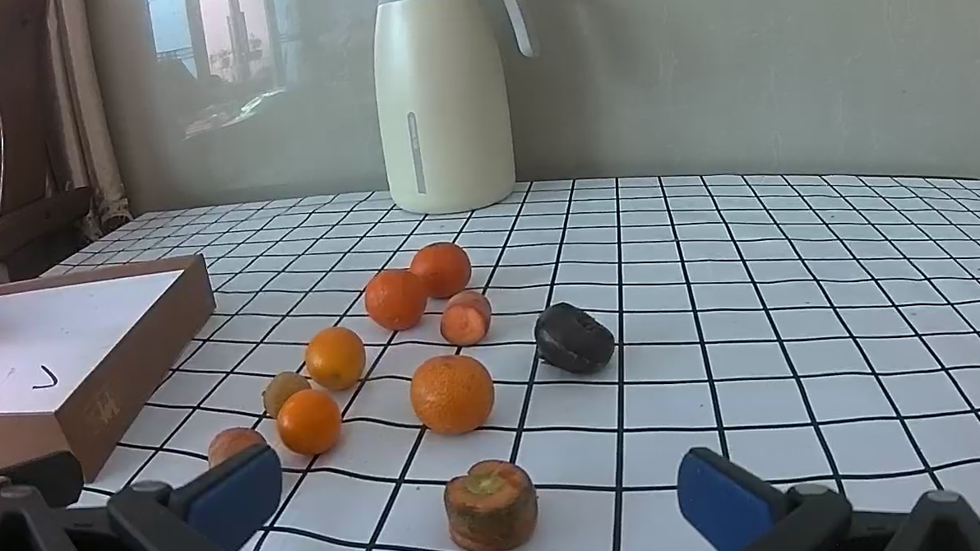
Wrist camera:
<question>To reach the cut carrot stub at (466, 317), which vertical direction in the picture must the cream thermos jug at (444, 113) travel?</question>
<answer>down</answer>
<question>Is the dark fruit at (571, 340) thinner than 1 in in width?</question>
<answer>no</answer>
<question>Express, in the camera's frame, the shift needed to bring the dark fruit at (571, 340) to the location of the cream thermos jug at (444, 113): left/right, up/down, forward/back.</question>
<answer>left by 3.3 in, up by 7.9 in and forward by 9.9 in</answer>
